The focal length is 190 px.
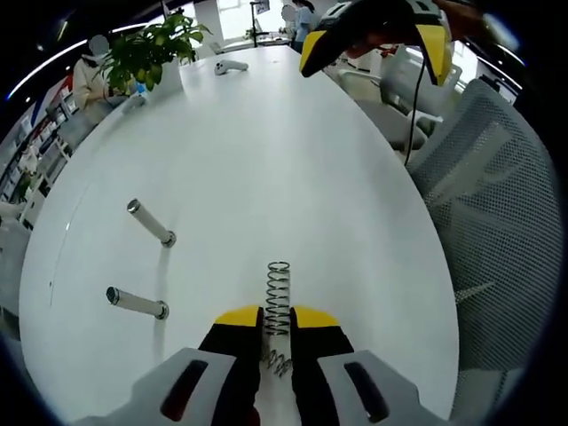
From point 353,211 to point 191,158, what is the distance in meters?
0.210

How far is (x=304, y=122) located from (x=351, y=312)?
0.247m

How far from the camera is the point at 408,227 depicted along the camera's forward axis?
5.83 inches

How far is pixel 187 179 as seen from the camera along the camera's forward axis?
201mm

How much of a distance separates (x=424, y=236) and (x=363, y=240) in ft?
0.231

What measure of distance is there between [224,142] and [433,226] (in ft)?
0.899

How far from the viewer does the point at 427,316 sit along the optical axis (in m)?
0.104

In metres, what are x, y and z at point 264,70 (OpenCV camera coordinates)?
(-0.046, -0.487, 0.463)

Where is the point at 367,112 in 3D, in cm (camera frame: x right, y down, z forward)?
(47.7, -58.4, 80.5)

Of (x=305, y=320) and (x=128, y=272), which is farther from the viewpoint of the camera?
(x=128, y=272)

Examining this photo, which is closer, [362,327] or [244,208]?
[362,327]

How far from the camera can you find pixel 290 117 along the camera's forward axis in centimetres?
25.7

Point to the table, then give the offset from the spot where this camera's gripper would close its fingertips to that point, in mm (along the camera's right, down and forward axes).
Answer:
(266, 134), offset (-20, -175, 119)

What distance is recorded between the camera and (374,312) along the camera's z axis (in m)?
0.115

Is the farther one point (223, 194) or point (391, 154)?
point (391, 154)

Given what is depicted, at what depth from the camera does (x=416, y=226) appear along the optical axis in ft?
0.484

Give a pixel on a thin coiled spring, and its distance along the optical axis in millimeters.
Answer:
(280, 293), 129 millimeters

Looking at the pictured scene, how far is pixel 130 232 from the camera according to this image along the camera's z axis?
0.548 ft

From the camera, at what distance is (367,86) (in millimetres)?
2341
